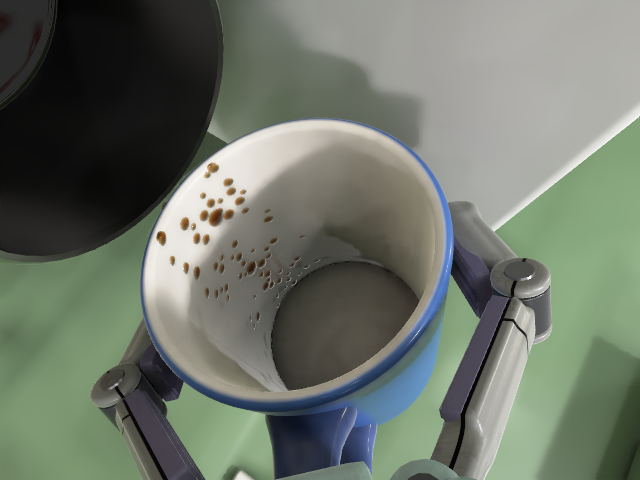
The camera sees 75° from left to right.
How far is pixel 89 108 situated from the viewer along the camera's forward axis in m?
0.175

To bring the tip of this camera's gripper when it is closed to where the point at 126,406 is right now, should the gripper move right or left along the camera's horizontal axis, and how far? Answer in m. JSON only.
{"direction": "left", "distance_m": 0.041}

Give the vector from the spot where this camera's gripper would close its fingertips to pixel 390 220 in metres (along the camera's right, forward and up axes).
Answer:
(0.027, 0.015, 0.017)

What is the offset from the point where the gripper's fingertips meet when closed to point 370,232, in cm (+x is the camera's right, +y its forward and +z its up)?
(2.2, 3.5, 1.3)

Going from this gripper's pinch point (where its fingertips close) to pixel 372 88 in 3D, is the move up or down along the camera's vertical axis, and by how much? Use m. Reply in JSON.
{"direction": "up", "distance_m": 0.065}

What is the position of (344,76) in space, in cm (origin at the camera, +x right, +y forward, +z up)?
(0.9, 15.3, 6.0)

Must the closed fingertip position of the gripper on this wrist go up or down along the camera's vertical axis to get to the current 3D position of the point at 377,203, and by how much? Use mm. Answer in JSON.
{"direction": "up", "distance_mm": 23}

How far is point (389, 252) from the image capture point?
6.68 inches

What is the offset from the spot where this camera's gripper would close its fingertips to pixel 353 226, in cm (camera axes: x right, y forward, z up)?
(1.6, 3.6, 1.6)

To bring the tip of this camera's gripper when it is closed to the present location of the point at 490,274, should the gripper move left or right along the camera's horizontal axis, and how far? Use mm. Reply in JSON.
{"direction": "right", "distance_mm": 41}

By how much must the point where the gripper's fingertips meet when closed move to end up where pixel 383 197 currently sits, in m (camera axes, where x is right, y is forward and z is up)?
(0.023, 0.006, 0.024)

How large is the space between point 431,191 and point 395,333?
91 mm

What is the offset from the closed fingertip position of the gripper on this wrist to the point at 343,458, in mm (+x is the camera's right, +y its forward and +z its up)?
(11, 12, -63)

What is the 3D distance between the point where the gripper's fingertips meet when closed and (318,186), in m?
0.033

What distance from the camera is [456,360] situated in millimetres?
408

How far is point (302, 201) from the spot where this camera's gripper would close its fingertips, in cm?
3.3

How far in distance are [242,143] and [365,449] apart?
0.357 ft

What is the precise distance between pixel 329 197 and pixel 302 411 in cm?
8.1

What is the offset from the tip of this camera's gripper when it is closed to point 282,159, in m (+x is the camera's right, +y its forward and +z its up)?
(-0.009, 0.002, 0.036)

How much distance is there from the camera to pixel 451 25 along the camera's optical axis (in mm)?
110
